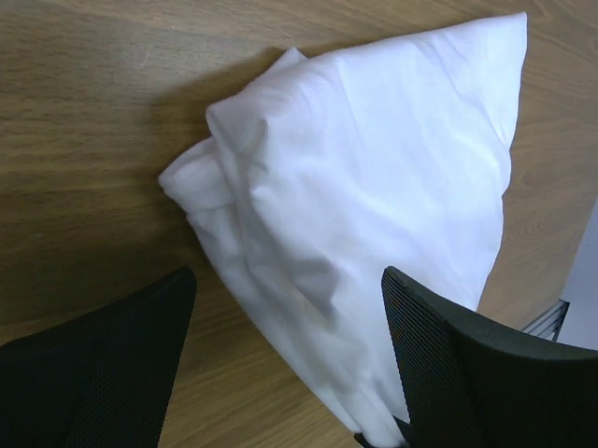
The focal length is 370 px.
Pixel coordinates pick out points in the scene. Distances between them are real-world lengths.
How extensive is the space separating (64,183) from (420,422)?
5.37 inches

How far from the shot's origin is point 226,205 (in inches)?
5.78

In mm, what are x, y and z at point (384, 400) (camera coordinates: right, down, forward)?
(38, 80, 168)

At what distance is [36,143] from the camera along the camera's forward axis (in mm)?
115

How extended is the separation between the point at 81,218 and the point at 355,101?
0.419ft

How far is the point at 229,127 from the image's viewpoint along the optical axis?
0.454ft

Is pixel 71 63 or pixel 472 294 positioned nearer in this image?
pixel 71 63

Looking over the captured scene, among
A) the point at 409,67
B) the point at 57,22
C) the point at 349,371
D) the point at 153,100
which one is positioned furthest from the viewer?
the point at 409,67

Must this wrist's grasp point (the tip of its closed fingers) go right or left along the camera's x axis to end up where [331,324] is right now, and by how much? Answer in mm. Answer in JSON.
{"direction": "right", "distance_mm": 20}

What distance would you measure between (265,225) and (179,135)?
0.049 metres

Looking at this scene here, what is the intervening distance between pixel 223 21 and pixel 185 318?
0.377ft

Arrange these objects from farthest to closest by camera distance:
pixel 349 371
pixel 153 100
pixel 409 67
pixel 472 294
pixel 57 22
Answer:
pixel 472 294 > pixel 409 67 > pixel 349 371 > pixel 153 100 > pixel 57 22

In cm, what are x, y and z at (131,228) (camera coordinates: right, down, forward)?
(-6.7, 0.0, 14.2)

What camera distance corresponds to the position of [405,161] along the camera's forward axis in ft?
0.682

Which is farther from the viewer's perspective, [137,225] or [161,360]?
[137,225]

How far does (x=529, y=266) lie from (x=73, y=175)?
545 millimetres

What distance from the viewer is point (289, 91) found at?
146mm

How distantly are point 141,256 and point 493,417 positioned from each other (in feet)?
0.434

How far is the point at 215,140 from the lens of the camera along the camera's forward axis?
0.468 feet

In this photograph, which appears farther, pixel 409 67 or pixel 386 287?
pixel 409 67

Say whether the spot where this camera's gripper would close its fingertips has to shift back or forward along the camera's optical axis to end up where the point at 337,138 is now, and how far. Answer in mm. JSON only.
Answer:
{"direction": "forward", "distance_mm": 21}

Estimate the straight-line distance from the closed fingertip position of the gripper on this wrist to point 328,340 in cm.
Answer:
3.7

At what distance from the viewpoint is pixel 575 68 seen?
37.9 cm

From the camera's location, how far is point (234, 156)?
0.141 m

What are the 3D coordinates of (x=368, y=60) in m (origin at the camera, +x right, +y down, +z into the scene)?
(0.033, -0.082, 0.176)

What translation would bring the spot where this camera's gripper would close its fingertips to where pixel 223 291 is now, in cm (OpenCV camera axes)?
(-3.2, 1.3, 3.2)

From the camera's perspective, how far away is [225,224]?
14.9cm
